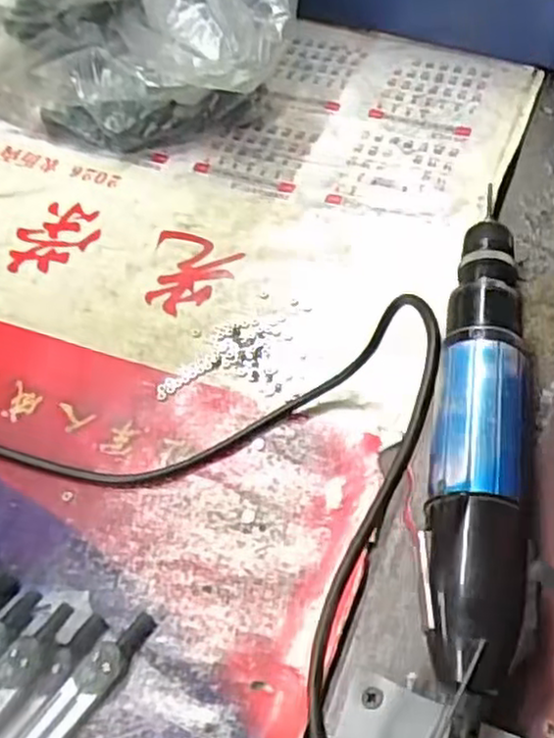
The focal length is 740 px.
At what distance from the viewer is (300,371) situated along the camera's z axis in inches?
13.87

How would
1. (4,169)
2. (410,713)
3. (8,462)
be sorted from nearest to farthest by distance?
(410,713)
(8,462)
(4,169)

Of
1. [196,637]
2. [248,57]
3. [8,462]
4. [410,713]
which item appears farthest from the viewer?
[248,57]

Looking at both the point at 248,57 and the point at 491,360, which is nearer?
the point at 491,360

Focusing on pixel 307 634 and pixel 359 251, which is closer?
pixel 307 634

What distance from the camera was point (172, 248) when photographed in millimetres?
405

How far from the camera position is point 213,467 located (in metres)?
0.335

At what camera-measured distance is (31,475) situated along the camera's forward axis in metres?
0.347

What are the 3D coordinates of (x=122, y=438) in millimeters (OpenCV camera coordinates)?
(-70, 32, 350)

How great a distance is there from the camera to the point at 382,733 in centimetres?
26.3

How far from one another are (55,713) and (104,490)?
91mm

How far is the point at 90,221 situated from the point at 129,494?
6.59 inches

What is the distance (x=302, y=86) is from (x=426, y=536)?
30.5cm

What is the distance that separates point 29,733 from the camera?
11.27 inches

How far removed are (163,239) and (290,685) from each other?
0.239 m

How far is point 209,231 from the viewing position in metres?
0.407

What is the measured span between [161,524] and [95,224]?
182 millimetres

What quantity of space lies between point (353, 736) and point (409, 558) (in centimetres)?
7.1

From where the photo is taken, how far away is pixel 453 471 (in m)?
0.278

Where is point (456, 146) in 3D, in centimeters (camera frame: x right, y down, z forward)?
(10.3, -12.7, 41.5)

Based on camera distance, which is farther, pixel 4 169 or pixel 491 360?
pixel 4 169

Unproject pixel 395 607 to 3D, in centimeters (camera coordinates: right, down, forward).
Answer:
(4.8, 9.6, 29.2)

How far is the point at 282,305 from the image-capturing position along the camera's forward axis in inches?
14.75
